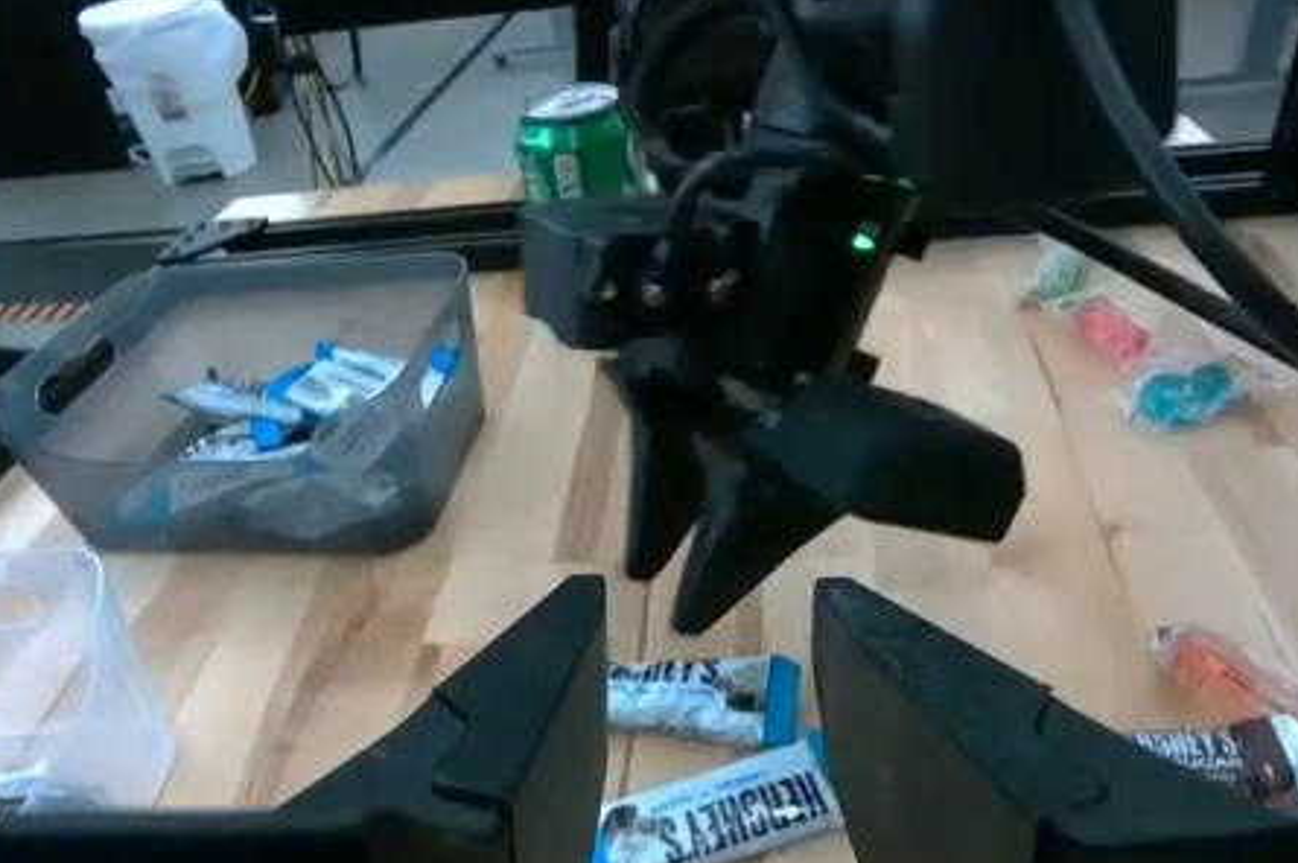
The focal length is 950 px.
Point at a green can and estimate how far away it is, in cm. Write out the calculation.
Pixel: (576, 153)
Edge pixels: (516, 145), (627, 136)
Size in the image = √((627 - 516)² + (145 - 136)²) = 111 px
Real size ≈ 5.8 cm
Distance from the camera = focal length × real size / size in the image = 950 × 5.8 / 111 = 49.6 cm
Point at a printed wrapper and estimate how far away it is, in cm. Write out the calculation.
Pixel: (713, 701)
Edge pixels: (702, 660), (702, 739)
Size in the image = 739 - 660 = 79 px
Real size ≈ 2.6 cm
Distance from the camera = focal length × real size / size in the image = 950 × 2.6 / 79 = 31.3 cm
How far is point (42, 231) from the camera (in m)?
3.304
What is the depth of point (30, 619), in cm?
40.9
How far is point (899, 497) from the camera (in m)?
0.224
